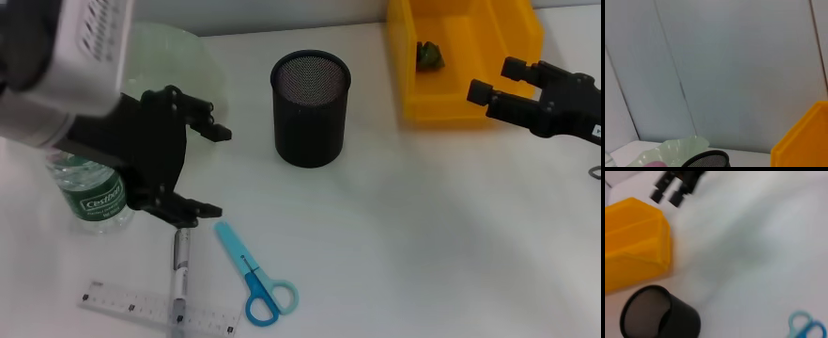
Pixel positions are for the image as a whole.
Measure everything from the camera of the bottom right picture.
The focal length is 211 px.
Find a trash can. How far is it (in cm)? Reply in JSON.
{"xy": [636, 240], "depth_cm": 53.3}
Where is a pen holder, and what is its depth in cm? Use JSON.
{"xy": [657, 317], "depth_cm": 36.7}
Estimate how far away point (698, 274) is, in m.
0.45
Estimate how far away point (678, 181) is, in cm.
68.8
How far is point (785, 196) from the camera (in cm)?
51.0
